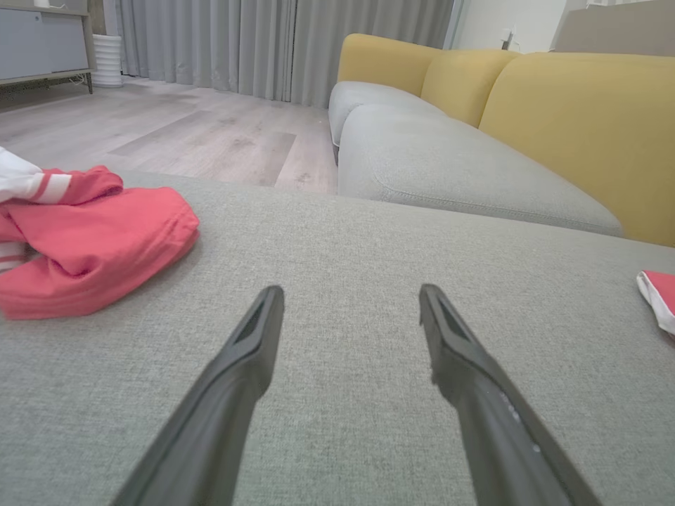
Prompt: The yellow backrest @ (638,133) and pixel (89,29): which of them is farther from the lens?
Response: pixel (89,29)

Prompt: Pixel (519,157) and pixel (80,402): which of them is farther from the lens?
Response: pixel (519,157)

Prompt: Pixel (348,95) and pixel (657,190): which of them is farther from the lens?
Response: pixel (348,95)

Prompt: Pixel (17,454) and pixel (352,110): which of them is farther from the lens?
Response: pixel (352,110)

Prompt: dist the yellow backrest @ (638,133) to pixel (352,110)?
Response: 105.8 centimeters

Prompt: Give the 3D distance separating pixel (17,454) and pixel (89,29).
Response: 306.4 centimeters

